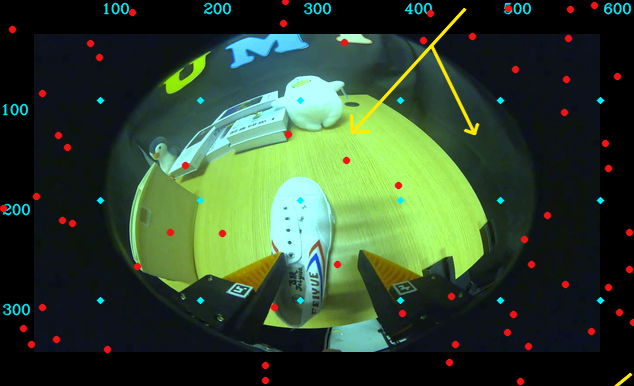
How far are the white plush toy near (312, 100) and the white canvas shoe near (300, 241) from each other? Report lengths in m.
0.343 m
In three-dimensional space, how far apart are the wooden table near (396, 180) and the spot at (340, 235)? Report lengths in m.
0.155 m
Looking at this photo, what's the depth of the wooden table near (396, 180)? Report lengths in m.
0.243 m
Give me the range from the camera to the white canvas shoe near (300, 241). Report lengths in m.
0.164 m
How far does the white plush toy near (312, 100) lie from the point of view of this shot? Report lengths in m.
0.270 m
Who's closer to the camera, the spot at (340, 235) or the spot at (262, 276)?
the spot at (262, 276)
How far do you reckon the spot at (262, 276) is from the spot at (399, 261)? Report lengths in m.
0.186 m
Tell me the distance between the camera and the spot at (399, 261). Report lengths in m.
0.175 m
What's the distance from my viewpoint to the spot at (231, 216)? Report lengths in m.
0.257 m
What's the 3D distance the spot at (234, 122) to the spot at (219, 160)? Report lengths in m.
0.157 m
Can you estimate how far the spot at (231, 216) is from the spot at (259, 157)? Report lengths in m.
0.178 m
